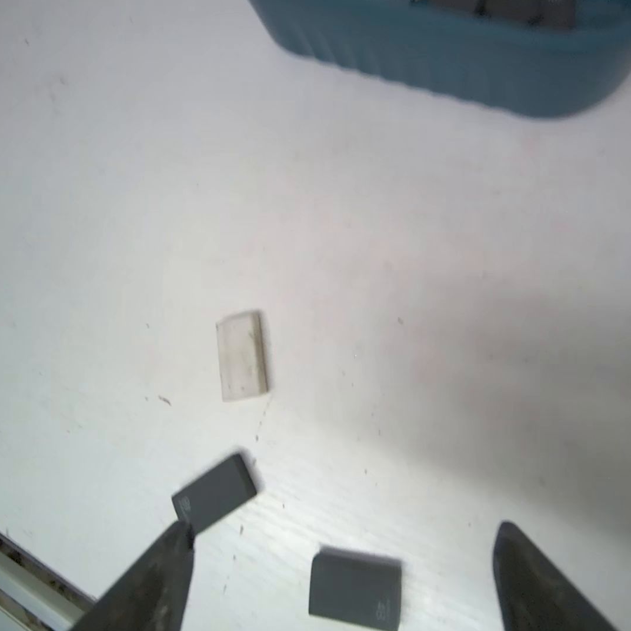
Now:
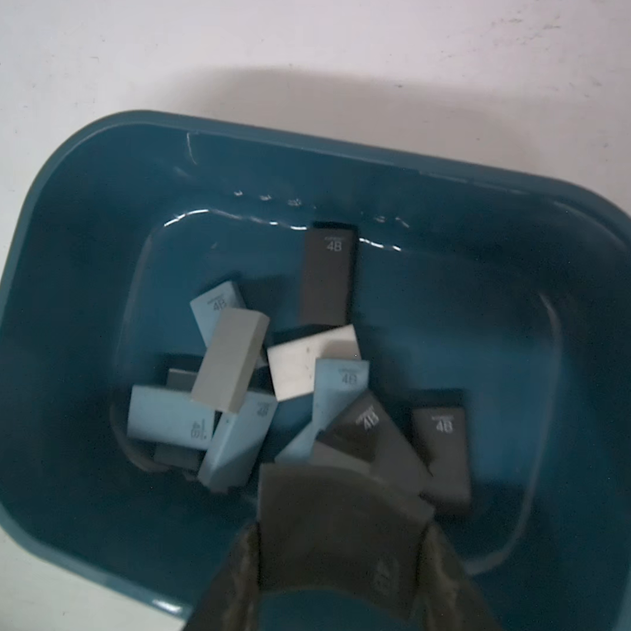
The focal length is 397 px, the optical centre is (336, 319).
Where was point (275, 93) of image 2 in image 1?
out of view
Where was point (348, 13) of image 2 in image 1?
out of view
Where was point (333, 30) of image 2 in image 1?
out of view
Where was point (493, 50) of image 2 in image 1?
out of view
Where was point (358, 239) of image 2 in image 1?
out of view
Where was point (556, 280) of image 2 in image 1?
out of view
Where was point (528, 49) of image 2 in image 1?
out of view
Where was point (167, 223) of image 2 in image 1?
out of view
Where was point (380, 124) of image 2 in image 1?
out of view
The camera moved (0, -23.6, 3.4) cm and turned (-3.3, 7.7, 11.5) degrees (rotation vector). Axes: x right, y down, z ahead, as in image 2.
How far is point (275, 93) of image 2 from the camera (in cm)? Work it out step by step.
Match in image 1: out of view, so can't triangulate
Depth by eye ~ 22.0 cm
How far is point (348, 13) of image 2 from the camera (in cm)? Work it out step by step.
Match in image 1: out of view, so can't triangulate
Depth by eye ~ 21.7 cm
